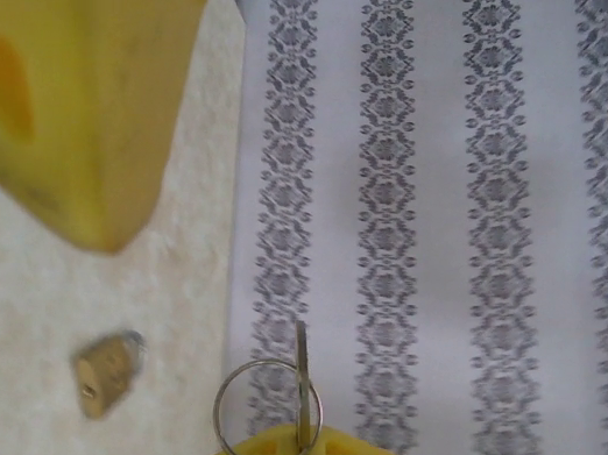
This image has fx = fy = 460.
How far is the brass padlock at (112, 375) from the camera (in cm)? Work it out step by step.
Real size ≈ 4.6 cm
Edge pixels: (96, 341), (123, 396)
Size in the image = √((123 − 96)² + (396 − 341)²) = 61 px
Distance = focal length × real size ÷ size in the image = 460 × 4.6 ÷ 61 = 34.7 cm
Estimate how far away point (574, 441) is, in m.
0.497
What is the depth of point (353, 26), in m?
0.632
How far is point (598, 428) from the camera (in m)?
0.494
